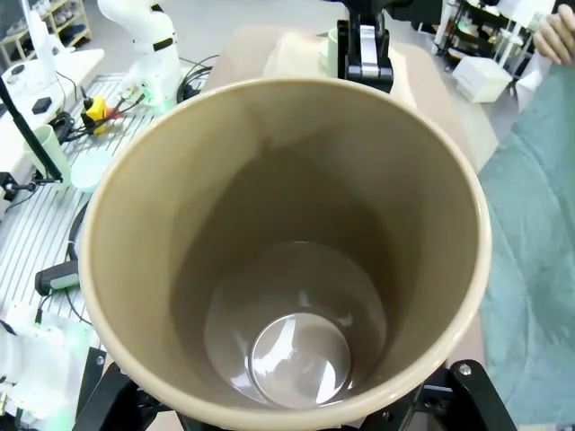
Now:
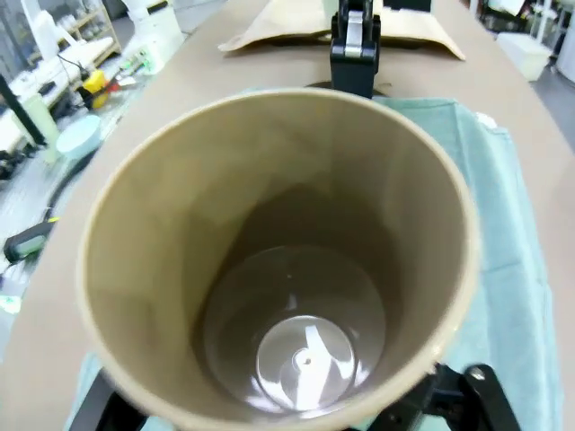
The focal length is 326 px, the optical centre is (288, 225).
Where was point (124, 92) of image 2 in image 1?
[124, 120]
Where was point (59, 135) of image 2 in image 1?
[71, 167]
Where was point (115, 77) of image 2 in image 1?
[117, 106]
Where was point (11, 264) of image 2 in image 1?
[45, 297]
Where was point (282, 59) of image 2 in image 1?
hidden
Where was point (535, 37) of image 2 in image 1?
[498, 61]
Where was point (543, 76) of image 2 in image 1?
[500, 98]
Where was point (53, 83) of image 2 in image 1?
[49, 100]
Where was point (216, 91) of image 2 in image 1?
hidden
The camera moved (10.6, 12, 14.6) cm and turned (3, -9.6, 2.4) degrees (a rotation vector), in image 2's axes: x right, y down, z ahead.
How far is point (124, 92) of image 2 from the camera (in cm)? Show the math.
In image 1: (124, 120)
Lens distortion: too large to triangulate
Estimated depth ≈ 74.5 cm
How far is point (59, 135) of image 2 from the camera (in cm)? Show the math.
In image 1: (71, 167)
Lens distortion: too large to triangulate
Estimated depth ≈ 60.0 cm
